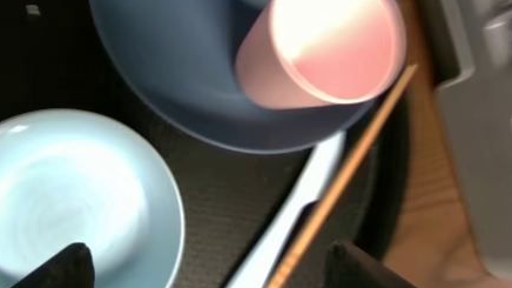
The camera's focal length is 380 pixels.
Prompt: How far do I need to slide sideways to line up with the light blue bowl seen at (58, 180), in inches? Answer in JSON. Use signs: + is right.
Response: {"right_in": -3.5}

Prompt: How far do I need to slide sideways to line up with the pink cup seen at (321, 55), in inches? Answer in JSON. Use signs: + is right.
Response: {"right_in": 2.6}

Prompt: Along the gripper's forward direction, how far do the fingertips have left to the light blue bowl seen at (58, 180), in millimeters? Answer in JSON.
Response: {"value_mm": 116}

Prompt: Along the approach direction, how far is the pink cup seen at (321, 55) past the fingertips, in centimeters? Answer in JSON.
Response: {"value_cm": 15.1}

